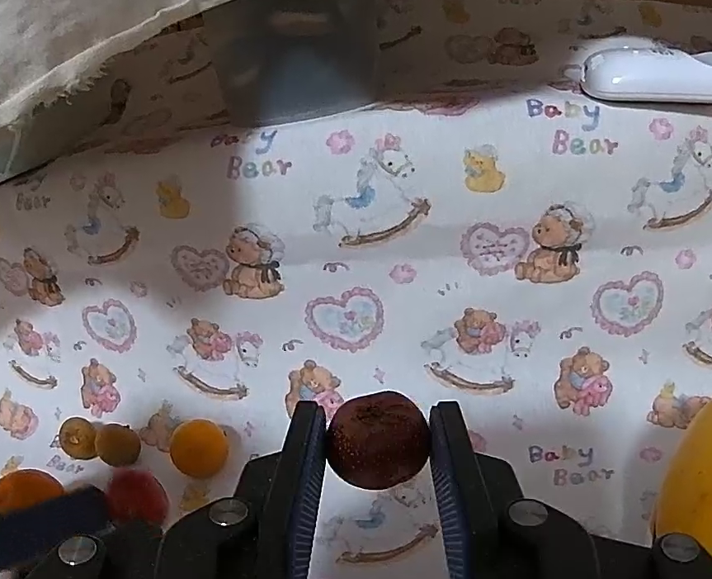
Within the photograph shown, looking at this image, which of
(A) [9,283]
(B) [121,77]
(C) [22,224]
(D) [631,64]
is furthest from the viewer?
(B) [121,77]

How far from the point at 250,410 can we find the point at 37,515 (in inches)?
5.10

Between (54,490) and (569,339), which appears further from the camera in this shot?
(569,339)

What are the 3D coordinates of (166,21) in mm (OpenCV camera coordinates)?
(-62, -85, 138)

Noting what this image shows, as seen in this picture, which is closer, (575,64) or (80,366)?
(575,64)

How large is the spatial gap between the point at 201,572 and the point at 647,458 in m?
0.200

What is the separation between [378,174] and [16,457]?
0.862 ft

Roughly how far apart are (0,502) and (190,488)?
3.61 inches

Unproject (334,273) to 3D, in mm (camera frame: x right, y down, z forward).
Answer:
(-9, -7, 220)

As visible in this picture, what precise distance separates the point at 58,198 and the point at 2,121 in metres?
0.129

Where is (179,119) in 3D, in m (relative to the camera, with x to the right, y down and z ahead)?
(-0.107, -0.102, 0.281)

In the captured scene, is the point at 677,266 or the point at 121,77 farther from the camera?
the point at 121,77

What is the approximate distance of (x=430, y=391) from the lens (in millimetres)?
236

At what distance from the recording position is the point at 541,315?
0.216 meters

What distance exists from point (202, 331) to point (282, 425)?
61 mm

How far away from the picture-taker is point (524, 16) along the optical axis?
0.866ft

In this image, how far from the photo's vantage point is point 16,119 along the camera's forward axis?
105 millimetres

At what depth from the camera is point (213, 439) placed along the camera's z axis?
0.221 metres

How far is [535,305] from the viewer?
0.213 metres

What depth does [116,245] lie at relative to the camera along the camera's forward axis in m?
0.224

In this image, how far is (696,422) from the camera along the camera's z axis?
127mm

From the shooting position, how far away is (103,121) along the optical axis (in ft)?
0.966

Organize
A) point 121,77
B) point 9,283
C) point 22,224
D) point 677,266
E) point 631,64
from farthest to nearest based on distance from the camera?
point 121,77, point 9,283, point 22,224, point 677,266, point 631,64
